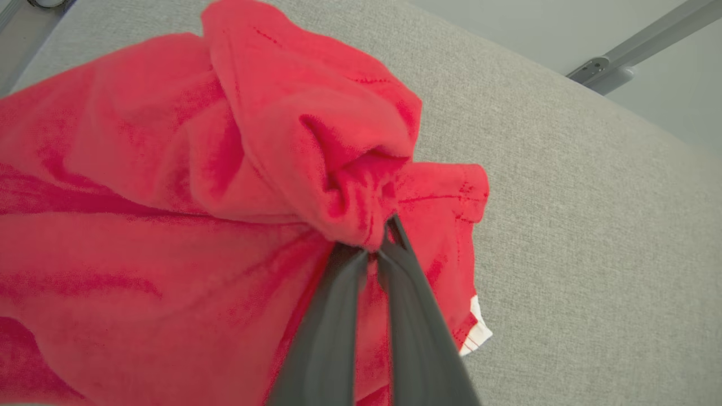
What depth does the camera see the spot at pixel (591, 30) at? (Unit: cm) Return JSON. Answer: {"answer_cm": 46.0}
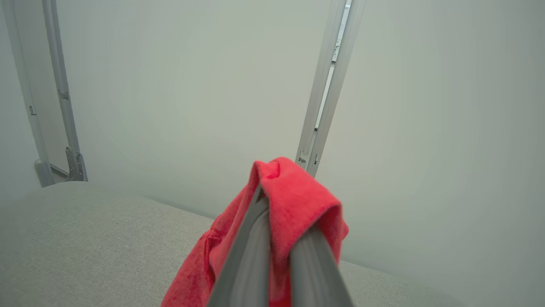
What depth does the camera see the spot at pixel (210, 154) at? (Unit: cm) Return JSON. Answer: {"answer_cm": 76.0}
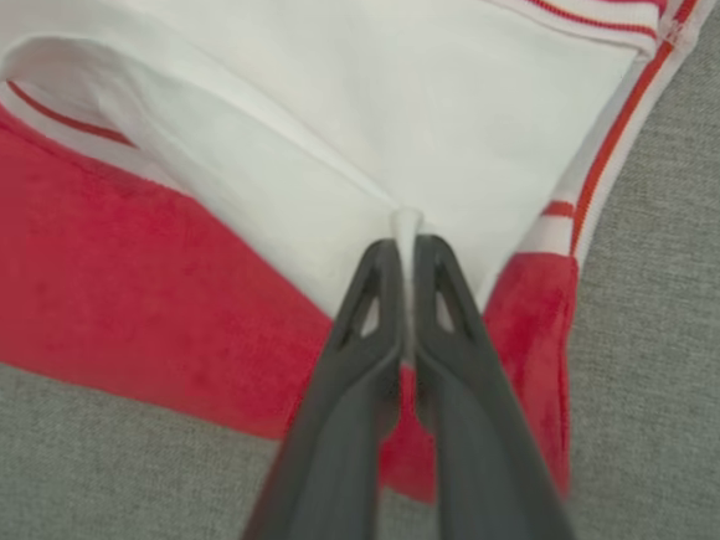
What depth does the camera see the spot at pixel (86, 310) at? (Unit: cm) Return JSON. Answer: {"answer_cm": 17.6}
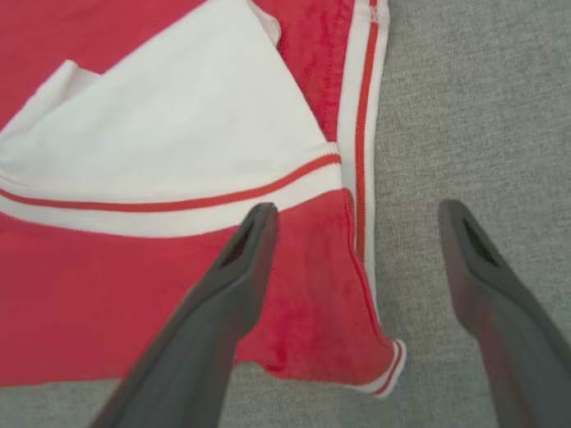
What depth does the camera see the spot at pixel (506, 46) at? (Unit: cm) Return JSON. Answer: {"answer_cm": 14.0}
